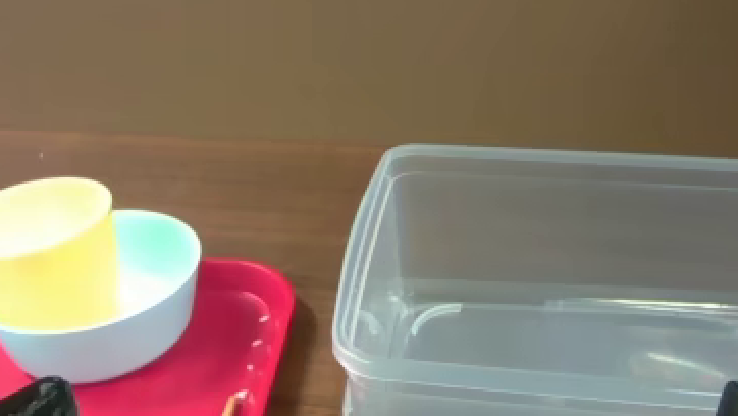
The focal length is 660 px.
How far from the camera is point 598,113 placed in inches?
23.14

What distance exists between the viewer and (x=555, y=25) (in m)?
0.56

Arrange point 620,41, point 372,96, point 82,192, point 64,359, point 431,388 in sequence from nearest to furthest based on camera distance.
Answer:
1. point 431,388
2. point 64,359
3. point 82,192
4. point 620,41
5. point 372,96

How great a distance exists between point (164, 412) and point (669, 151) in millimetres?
483

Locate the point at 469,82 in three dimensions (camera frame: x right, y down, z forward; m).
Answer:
(0.092, -0.114, 0.590)

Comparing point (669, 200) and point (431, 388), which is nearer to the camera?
point (431, 388)

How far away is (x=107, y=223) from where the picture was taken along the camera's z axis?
1.120ft

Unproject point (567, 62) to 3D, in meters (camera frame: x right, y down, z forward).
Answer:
(0.175, -0.128, 0.569)

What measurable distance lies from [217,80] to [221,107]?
2.6 centimetres

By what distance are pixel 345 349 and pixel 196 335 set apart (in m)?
0.19

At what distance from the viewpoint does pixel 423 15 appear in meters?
0.57

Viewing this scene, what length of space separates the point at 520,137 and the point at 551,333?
267 millimetres

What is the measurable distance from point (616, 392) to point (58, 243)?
0.25 meters

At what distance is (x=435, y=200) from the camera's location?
15.17 inches

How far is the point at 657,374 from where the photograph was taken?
0.35 meters

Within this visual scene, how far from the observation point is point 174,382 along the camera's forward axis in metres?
0.36

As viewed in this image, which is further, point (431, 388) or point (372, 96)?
point (372, 96)

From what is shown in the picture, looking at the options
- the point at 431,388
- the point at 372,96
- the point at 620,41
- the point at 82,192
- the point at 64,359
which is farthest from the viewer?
the point at 372,96

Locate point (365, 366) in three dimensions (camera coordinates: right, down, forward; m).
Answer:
(-0.001, 0.053, 0.225)

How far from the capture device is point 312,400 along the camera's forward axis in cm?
35.2

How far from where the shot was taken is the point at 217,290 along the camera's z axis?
42.8 centimetres

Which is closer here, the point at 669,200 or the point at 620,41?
the point at 669,200

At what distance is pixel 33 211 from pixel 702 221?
368mm
